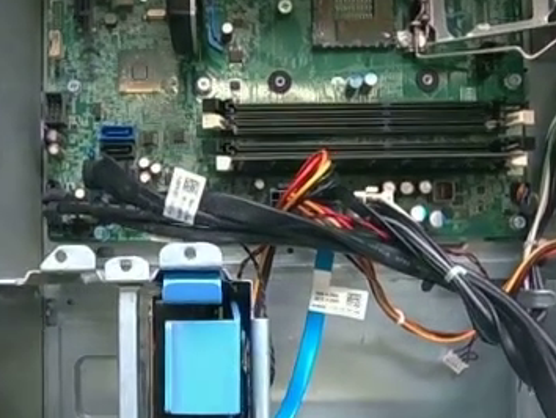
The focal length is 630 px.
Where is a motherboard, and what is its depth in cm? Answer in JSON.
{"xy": [239, 27], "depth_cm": 31.8}
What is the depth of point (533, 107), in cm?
32.3
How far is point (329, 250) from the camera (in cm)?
26.5
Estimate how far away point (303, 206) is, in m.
0.269
